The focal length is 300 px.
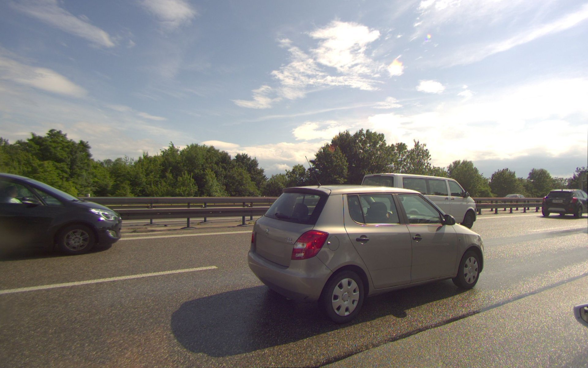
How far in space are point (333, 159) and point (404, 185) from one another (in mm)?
32131

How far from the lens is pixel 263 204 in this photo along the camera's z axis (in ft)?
13.6

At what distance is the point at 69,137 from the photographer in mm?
50656

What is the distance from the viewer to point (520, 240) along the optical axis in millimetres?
8539

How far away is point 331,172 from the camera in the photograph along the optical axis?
4358cm

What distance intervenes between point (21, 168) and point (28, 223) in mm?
44608

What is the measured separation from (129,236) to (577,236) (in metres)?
13.6

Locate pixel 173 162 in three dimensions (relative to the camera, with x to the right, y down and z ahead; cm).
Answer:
(-2168, -393, 5313)

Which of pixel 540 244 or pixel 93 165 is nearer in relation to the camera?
pixel 540 244

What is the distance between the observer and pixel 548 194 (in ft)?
59.1

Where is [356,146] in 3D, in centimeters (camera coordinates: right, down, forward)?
(1052, -667, 5221)

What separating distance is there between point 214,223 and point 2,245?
6.12m

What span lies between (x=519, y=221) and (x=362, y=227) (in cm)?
1375

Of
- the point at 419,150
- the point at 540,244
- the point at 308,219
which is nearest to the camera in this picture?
the point at 308,219

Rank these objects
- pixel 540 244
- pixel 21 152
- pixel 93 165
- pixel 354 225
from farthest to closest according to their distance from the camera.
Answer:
pixel 93 165, pixel 21 152, pixel 540 244, pixel 354 225

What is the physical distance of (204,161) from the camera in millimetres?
56715

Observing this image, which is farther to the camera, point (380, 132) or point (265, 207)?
point (380, 132)

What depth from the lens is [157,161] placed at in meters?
56.0

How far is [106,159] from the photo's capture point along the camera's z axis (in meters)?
73.2

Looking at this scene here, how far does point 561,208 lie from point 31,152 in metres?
60.9

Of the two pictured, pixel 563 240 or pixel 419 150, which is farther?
pixel 419 150

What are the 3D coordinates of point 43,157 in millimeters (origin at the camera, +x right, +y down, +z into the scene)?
(-39784, -4381, 47556)

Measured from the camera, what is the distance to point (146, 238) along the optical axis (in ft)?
25.7
